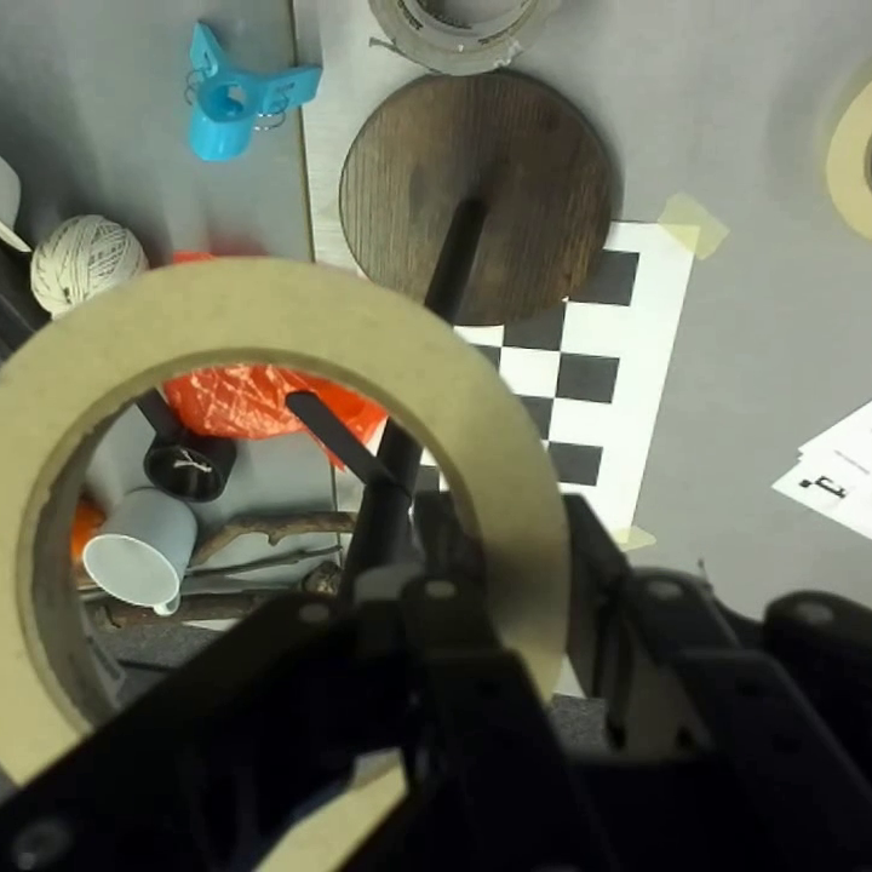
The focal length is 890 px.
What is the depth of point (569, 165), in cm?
53.1
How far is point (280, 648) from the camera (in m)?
0.112
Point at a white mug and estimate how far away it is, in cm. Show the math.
Pixel: (137, 552)
Opposite edges: (99, 530), (188, 562)
Apparent size = √((188 - 99)² + (562 - 530)²) = 95 px
Physical size ≈ 8.3 cm
Distance from the camera = focal length × physical size / apparent size = 890 × 8.3 / 95 = 77.8 cm
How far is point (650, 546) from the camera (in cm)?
72.2
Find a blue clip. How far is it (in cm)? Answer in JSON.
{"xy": [239, 95], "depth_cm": 49.6}
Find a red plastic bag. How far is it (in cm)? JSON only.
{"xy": [223, 397], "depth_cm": 69.3}
